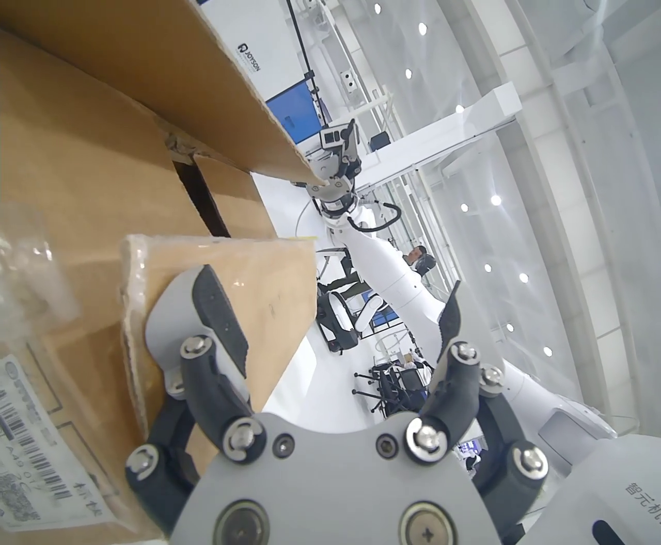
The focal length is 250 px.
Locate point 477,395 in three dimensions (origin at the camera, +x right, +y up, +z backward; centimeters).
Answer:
(4.1, -3.6, -7.0)

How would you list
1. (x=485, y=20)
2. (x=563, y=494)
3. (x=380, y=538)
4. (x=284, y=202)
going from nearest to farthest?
1. (x=380, y=538)
2. (x=563, y=494)
3. (x=284, y=202)
4. (x=485, y=20)

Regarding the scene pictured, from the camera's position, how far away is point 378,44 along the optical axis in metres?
6.893

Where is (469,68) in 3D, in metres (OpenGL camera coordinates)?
(3.668, 5.677, -6.478)

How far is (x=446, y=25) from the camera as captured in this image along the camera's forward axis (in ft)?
20.428

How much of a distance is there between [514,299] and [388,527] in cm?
1006.7

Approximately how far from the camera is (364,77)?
712.6cm

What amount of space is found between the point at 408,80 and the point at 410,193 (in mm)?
3349

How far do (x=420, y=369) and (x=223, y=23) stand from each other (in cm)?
473.1

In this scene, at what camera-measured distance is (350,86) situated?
6.518 meters

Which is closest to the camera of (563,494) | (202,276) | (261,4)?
(202,276)

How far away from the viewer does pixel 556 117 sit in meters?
5.757

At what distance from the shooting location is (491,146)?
7247 millimetres

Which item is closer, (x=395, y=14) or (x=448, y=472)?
(x=448, y=472)

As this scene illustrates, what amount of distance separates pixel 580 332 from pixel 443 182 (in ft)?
19.892

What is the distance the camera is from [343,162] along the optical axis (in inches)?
13.88

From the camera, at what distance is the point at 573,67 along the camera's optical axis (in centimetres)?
514.6

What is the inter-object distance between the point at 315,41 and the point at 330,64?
683mm

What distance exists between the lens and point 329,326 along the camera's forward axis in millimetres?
2841

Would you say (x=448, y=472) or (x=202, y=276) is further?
(x=202, y=276)

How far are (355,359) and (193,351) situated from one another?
4.007 meters

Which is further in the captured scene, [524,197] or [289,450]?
[524,197]

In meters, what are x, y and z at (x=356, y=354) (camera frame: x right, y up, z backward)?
(0.320, -1.346, -4.016)
